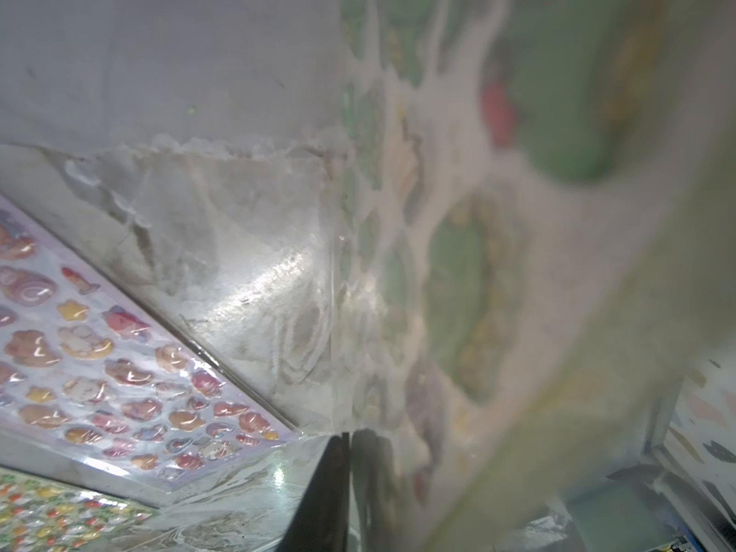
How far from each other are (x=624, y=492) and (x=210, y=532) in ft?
1.852

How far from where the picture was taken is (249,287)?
12.3cm

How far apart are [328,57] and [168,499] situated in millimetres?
270

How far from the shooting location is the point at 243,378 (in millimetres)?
155

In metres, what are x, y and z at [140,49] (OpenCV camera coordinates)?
(-0.055, -0.051, 0.075)

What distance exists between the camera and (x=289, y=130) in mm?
92

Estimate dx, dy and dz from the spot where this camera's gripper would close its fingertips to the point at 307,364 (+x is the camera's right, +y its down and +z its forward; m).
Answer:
(-0.032, -0.009, 0.063)

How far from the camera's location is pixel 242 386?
15.8cm

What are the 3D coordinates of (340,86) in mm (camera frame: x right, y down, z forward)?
(-8, -51, 88)

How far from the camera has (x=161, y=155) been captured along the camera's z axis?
0.293ft

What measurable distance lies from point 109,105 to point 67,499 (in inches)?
8.83

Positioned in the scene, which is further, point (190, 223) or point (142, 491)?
point (142, 491)

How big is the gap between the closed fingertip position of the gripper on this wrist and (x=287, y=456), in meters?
0.145

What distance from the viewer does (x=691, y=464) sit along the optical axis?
35.3cm

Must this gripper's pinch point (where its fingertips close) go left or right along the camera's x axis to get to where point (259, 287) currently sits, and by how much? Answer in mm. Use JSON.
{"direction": "left", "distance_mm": 44}

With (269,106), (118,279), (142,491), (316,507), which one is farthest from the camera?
(142,491)

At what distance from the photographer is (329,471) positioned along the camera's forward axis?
77 mm

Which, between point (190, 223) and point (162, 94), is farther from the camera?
point (190, 223)

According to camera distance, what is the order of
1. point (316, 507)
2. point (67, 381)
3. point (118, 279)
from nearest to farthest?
1. point (316, 507)
2. point (118, 279)
3. point (67, 381)

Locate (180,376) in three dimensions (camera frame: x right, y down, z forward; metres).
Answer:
(-0.087, 0.044, 0.144)

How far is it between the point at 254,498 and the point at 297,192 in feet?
0.794

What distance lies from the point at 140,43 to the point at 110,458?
0.640 feet

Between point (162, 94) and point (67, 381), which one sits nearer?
point (162, 94)

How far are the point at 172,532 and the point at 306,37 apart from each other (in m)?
0.331

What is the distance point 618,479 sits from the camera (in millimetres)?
438

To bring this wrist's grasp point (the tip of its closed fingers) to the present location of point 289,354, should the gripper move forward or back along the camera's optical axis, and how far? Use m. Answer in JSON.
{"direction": "forward", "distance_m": 0.056}

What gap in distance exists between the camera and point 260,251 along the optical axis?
115 mm
